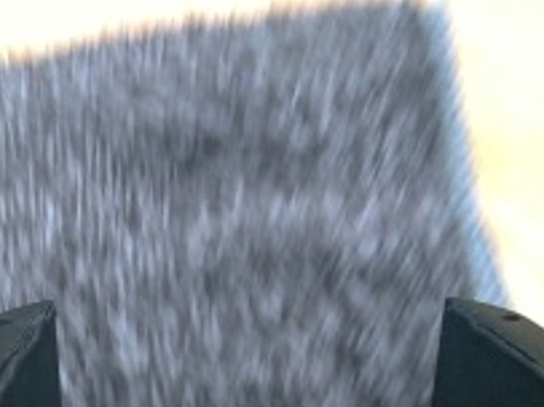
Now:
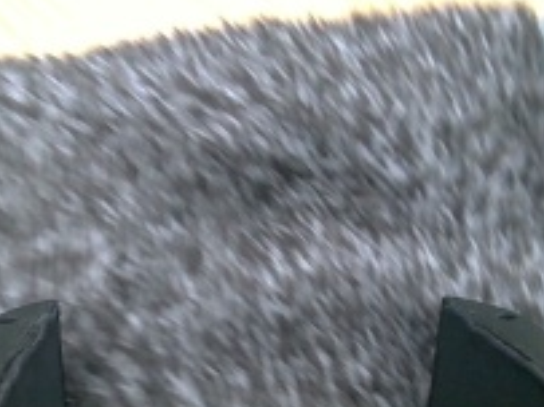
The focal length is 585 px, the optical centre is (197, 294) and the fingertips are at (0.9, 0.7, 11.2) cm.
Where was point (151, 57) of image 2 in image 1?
[93, 52]
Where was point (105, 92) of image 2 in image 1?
[55, 84]
